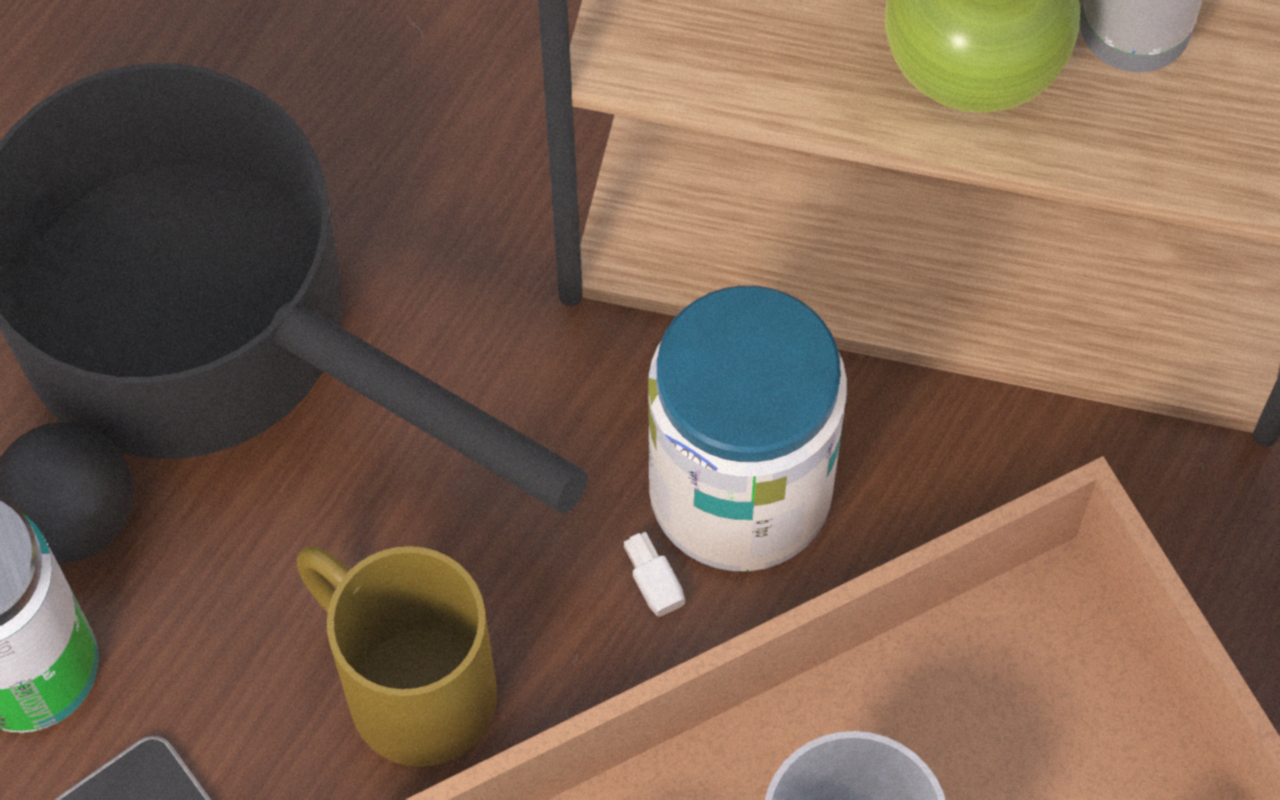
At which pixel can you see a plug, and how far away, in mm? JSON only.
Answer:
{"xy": [654, 576], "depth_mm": 1418}

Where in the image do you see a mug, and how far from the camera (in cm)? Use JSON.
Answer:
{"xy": [408, 645], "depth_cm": 141.3}

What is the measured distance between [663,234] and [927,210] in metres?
0.133

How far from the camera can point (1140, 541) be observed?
135.6 centimetres

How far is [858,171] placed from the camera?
150.5 cm

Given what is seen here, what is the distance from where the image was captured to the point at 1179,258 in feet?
4.870

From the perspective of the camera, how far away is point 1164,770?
138.7cm

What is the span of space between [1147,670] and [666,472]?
25.0 centimetres

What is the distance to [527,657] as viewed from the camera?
1414 millimetres

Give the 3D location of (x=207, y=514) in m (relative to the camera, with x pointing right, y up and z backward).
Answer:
(-0.210, -0.056, -1.445)

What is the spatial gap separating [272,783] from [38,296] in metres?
0.282

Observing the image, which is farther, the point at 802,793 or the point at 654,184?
the point at 654,184

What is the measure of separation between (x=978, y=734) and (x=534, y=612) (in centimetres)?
21.8

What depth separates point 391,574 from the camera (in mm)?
1345

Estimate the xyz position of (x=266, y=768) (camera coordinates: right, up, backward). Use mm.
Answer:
(-174, -172, -1393)

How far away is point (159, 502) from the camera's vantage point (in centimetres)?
144.8

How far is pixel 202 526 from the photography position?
1443 millimetres

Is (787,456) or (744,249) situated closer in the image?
(787,456)
